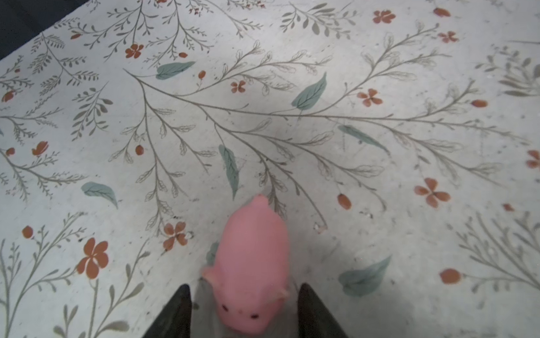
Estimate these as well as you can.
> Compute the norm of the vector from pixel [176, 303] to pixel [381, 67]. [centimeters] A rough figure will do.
17
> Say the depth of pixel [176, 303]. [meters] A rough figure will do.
0.08
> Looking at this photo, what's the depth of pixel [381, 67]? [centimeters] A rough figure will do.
16
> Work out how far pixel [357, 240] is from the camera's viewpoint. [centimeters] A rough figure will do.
11
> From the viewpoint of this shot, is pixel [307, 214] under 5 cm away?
no
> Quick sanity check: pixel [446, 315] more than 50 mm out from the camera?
yes
